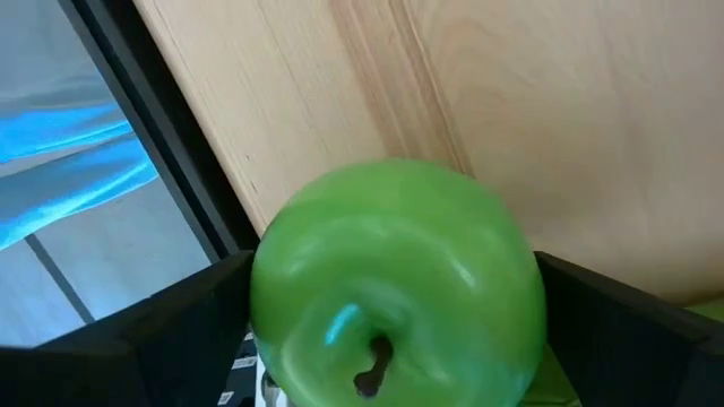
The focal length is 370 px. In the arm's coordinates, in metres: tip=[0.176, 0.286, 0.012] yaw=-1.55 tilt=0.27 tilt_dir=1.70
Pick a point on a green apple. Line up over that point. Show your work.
Green apple: at (390, 284)
Where the gripper would land: (395, 263)
Error right in the image: about 0.004 m
Error up in the image: about 0.015 m (as if seen from straight overhead; perspective puts the point's pixel below the landing spot)
Image right, in the arm's axes = (cos(yaw), sin(yaw)) = (cos(-1.55), sin(-1.55)) = (0.021, -1.000)
Image up, in the arm's axes = (-sin(yaw), cos(yaw)) = (1.000, 0.021)
Move = error right * image right + error up * image up = 0.004 * (0.021, -1.000) + 0.015 * (1.000, 0.021) = (0.015, -0.004) m
New position = tip + move = (0.176, 0.286) + (0.015, -0.004) = (0.191, 0.282) m
Length of the move = sqrt(0.015^2 + (-0.004)^2) = 0.016 m
Already lined up (within 0.02 m)? 0.016 < 0.02, so yes
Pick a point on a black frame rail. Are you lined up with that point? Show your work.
Black frame rail: at (171, 148)
Where the gripper would land: (395, 263)
Error right in the image: about -0.088 m
Error up in the image: about 0.025 m
Image right, in the arm's axes = (cos(yaw), sin(yaw)) = (cos(-1.55), sin(-1.55)) = (0.021, -1.000)
Image up, in the arm's axes = (-sin(yaw), cos(yaw)) = (1.000, 0.021)
Move = error right * image right + error up * image up = -0.088 * (0.021, -1.000) + 0.025 * (1.000, 0.021) = (0.023, 0.089) m
New position = tip + move = (0.176, 0.286) + (0.023, 0.089) = (0.199, 0.375) m
Length of the move = sqrt(0.023^2 + 0.089^2) = 0.092 m
Lined up (within 0.02 m)? 0.092 >= 0.02, so no
